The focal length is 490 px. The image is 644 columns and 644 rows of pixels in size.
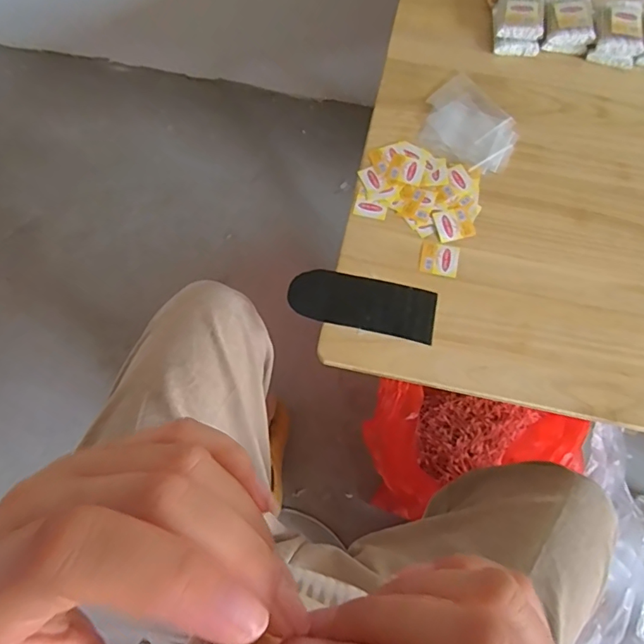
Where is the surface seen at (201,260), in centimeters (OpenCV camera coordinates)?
(-27.4, -13.9, 112.1)

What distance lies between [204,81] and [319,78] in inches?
11.41

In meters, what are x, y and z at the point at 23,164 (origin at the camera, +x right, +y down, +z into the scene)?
(-0.742, -0.392, 1.222)

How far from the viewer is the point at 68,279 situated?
1124 mm

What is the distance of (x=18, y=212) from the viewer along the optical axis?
1.164m

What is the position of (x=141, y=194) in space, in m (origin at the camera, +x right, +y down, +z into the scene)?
(-0.432, -0.305, 1.177)

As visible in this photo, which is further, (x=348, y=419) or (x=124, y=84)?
(x=124, y=84)

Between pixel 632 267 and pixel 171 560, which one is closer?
pixel 171 560

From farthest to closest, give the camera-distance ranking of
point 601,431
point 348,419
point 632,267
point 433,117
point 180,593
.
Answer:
1. point 348,419
2. point 601,431
3. point 433,117
4. point 632,267
5. point 180,593

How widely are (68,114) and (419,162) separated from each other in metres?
1.028

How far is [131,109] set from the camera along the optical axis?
4.042 ft

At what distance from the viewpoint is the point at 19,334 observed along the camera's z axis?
3.624 ft

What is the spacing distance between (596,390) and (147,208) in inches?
40.05

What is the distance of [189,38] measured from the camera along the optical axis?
1161 mm

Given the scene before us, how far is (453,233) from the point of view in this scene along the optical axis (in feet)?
1.913

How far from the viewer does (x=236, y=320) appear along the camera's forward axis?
1.917 feet

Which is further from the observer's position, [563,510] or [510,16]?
[510,16]

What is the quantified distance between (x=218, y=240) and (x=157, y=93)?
0.434 metres

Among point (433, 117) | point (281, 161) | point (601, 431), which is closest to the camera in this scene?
point (433, 117)

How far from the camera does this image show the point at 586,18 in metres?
0.630

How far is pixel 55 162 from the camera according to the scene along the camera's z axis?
1207 millimetres

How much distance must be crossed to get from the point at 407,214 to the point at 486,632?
0.519 meters

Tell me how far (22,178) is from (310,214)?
73.1 cm
